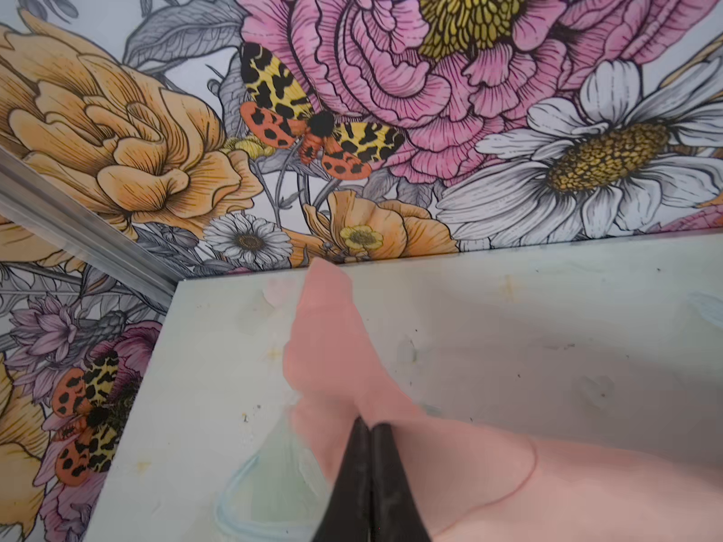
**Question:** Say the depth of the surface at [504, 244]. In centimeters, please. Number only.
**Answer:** 43.1

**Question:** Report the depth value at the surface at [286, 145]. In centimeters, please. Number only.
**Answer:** 31.0

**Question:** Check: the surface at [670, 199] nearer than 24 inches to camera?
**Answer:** yes

